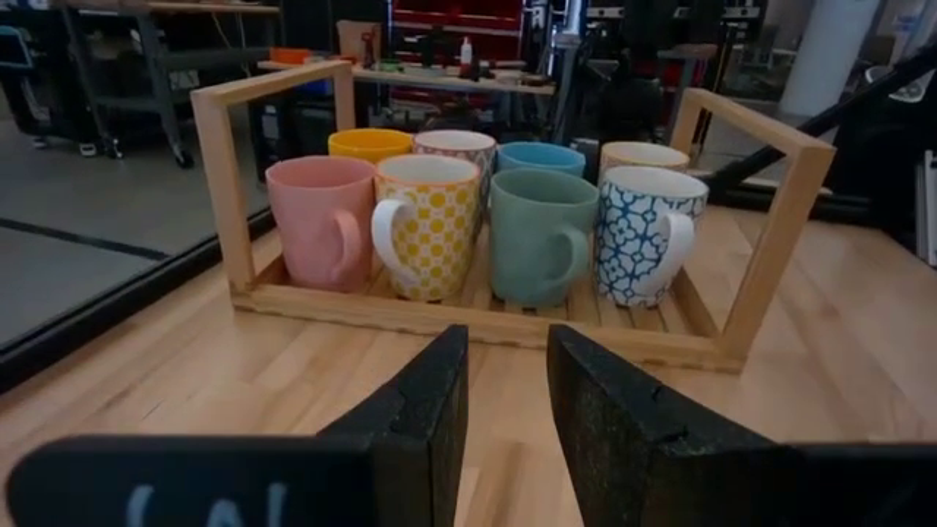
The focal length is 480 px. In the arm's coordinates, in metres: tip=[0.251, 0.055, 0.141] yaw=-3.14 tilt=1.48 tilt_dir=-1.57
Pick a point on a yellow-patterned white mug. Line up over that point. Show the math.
Yellow-patterned white mug: at (428, 220)
Going straight down, the gripper lands: below the image
Gap right in the image ≈ -0.041 m
Gap up in the image ≈ 0.248 m
Image right, in the arm's axes = (cos(yaw), sin(yaw)) = (cos(-3.14), sin(-3.14)) = (-1.000, -0.002)
Image up, in the arm's axes = (-sin(yaw), cos(yaw)) = (0.002, -1.000)
Move = gap right × image right + gap up × image up = -0.041 × (-1.000, -0.002) + 0.248 × (0.002, -1.000) = (0.041, -0.248) m
Target = tip + move = (0.251, 0.055) + (0.041, -0.248) = (0.292, -0.193) m
Distance to move = √(0.041² + (-0.248)²) = 0.251 m
Lined up before moving (within 0.02 m)? 0.251 ≥ 0.02, so no
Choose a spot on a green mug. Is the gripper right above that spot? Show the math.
Green mug: at (540, 236)
Going straight down, the gripper lands: below the image
Gap right in the image ≈ 0.044 m
Gap up in the image ≈ 0.241 m
Image right, in the arm's axes = (cos(yaw), sin(yaw)) = (cos(-3.14), sin(-3.14)) = (-1.000, -0.002)
Image up, in the arm's axes = (-sin(yaw), cos(yaw)) = (0.002, -1.000)
Move = gap right × image right + gap up × image up = 0.044 × (-1.000, -0.002) + 0.241 × (0.002, -1.000) = (-0.044, -0.241) m
Target = tip + move = (0.251, 0.055) + (-0.044, -0.241) = (0.207, -0.186) m
Distance to move = √((-0.044)² + (-0.241)²) = 0.245 m
Lined up (within 0.02 m)? 0.245 ≥ 0.02, so no
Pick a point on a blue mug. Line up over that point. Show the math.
Blue mug: at (540, 152)
Going straight down, the gripper lands: below the image
Gap right in the image ≈ 0.063 m
Gap up in the image ≈ 0.413 m
Image right, in the arm's axes = (cos(yaw), sin(yaw)) = (cos(-3.14), sin(-3.14)) = (-1.000, -0.002)
Image up, in the arm's axes = (-sin(yaw), cos(yaw)) = (0.002, -1.000)
Move = gap right × image right + gap up × image up = 0.063 × (-1.000, -0.002) + 0.413 × (0.002, -1.000) = (-0.062, -0.413) m
Target = tip + move = (0.251, 0.055) + (-0.062, -0.413) = (0.189, -0.358) m
Distance to move = √((-0.062)² + (-0.413)²) = 0.418 m
Lined up before moving (within 0.02 m)? 0.418 ≥ 0.02, so no
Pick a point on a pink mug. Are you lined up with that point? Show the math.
Pink mug: at (315, 220)
Going straight down, the gripper lands: below the image
Gap right in the image ≈ -0.126 m
Gap up in the image ≈ 0.247 m
Image right, in the arm's axes = (cos(yaw), sin(yaw)) = (cos(-3.14), sin(-3.14)) = (-1.000, -0.002)
Image up, in the arm's axes = (-sin(yaw), cos(yaw)) = (0.002, -1.000)
Move = gap right × image right + gap up × image up = -0.126 × (-1.000, -0.002) + 0.247 × (0.002, -1.000) = (0.126, -0.247) m
Target = tip + move = (0.251, 0.055) + (0.126, -0.247) = (0.377, -0.192) m
Distance to move = √(0.126² + (-0.247)²) = 0.277 m
Lined up (within 0.02 m)? 0.277 ≥ 0.02, so no
